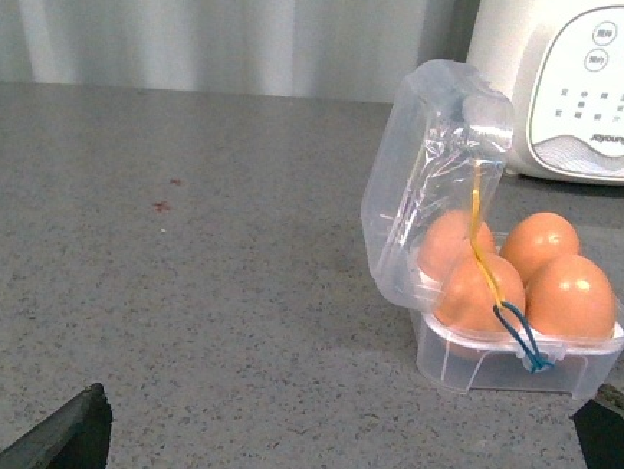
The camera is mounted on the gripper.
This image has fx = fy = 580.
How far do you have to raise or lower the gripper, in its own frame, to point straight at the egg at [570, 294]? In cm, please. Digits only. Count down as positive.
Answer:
6.2
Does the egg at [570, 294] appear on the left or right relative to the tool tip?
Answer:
right
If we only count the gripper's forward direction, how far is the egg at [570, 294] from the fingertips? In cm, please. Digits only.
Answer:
14.1
